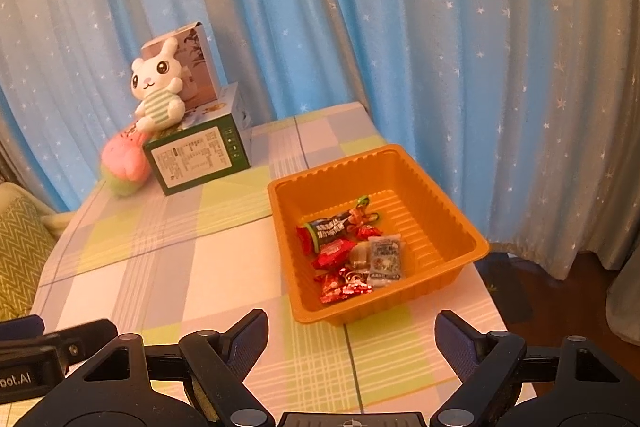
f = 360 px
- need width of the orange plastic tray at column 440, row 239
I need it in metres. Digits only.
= 0.219
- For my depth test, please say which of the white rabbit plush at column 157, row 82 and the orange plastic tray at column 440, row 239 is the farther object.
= white rabbit plush
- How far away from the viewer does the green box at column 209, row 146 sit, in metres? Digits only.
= 0.662
